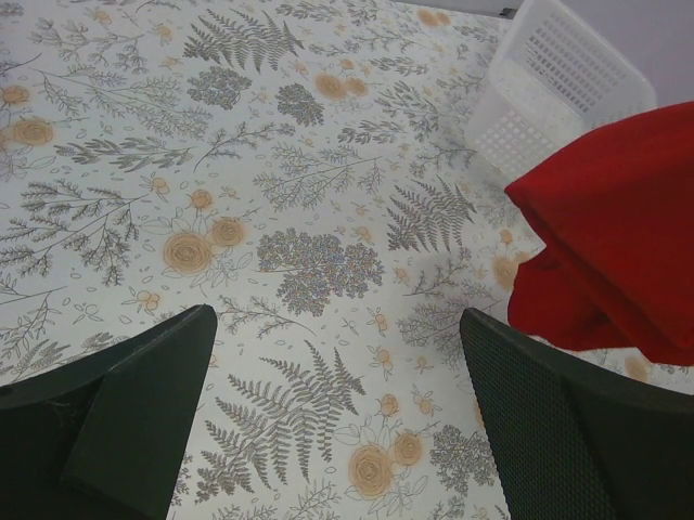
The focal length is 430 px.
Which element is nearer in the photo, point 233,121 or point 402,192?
point 233,121

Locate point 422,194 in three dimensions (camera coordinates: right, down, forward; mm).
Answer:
(100, -83, 510)

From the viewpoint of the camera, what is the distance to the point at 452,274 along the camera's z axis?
1.559ft

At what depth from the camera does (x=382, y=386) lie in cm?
38.4

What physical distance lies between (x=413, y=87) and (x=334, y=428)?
0.466 meters

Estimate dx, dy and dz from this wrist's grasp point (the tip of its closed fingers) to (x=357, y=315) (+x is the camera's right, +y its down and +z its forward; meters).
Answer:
(0.019, 0.031, 0.253)

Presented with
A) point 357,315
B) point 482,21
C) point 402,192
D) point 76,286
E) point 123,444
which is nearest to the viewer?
point 123,444

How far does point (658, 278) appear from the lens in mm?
250

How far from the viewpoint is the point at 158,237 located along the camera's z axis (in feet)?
1.164

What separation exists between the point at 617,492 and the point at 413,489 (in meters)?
0.329

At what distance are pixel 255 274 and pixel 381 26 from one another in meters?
0.456

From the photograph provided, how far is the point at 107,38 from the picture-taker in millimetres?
416

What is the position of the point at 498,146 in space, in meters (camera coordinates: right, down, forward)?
(0.213, -0.156, 0.563)

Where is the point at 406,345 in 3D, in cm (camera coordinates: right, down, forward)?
(6.5, 7.8, 41.2)

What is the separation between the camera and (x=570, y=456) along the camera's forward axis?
0.078 metres

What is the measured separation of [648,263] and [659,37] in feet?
2.140

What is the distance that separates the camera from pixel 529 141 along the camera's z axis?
51.9 centimetres

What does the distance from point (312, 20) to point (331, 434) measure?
513mm

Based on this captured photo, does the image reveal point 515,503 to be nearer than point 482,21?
Yes

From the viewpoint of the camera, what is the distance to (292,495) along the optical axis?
316mm

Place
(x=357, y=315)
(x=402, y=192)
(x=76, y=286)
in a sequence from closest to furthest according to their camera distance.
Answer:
(x=76, y=286) < (x=357, y=315) < (x=402, y=192)

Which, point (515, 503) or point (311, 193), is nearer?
point (515, 503)

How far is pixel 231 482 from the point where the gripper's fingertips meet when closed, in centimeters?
22.1

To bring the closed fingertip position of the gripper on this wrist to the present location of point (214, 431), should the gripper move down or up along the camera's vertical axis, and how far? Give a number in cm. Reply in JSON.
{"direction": "down", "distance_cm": 10.6}

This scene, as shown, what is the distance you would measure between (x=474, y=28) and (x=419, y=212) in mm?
455

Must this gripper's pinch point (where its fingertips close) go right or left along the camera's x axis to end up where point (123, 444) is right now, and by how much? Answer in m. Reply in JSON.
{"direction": "left", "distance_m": 0.044}

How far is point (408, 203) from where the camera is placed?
493 millimetres
